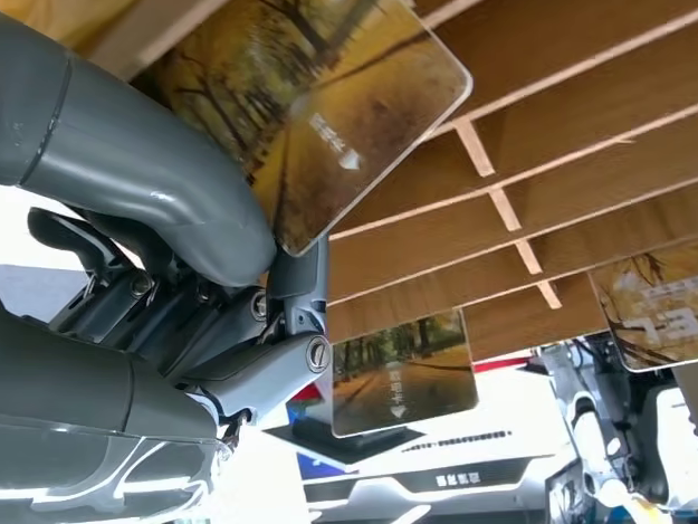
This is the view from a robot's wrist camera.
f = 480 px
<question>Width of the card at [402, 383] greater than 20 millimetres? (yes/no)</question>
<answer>Yes.</answer>
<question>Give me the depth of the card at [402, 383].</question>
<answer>About 18 centimetres.</answer>
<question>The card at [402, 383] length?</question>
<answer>About 5 centimetres.</answer>
